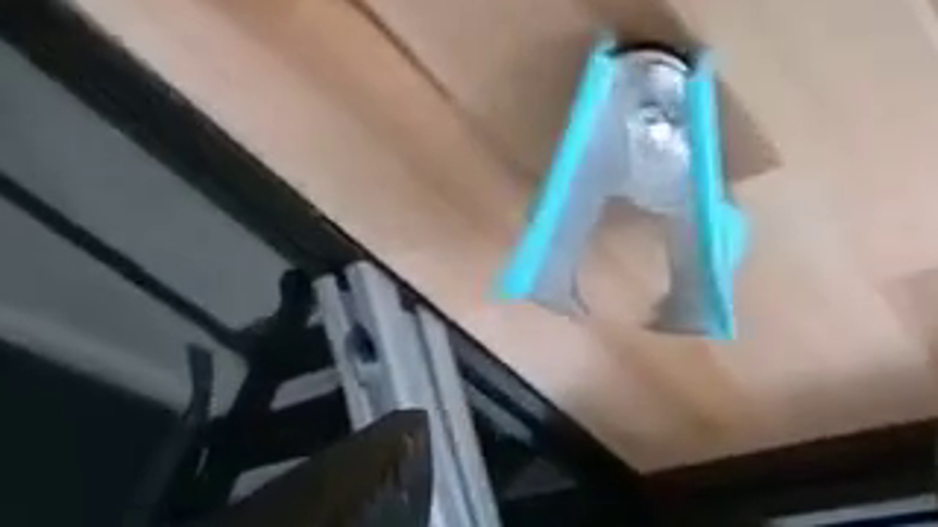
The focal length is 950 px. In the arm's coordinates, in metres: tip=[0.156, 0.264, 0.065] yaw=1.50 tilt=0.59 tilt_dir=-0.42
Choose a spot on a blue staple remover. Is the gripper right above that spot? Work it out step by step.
Blue staple remover: pixel (637, 194)
Going straight down, the gripper lands at: (778, 51)
Offset right in the picture ≈ -0.019 m
Offset up in the picture ≈ -0.023 m
Picture right, in the arm's axes = (cos(yaw), sin(yaw)) = (cos(1.50), sin(1.50)) = (0.071, 0.997)
Picture up, in the arm's axes = (-sin(yaw), cos(yaw)) = (-0.997, 0.071)
Move = offset right × picture right + offset up × picture up = -0.019 × (0.071, 0.997) + (-0.023) × (-0.997, 0.071) = (0.022, -0.021) m
Target = tip + move = (0.156, 0.264) + (0.022, -0.021) = (0.178, 0.243) m
Length of the move = √(0.022² + (-0.021)²) = 0.030 m
Lined up (within 0.02 m)? 0.030 ≥ 0.02, so no
